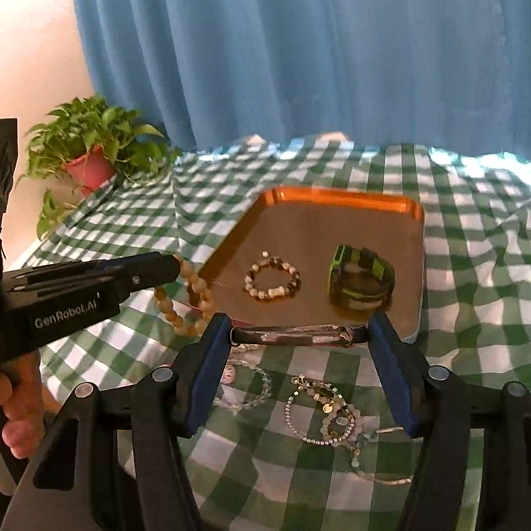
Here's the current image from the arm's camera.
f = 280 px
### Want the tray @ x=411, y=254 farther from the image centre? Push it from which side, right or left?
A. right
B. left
B

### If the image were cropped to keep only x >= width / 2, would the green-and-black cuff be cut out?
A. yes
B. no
B

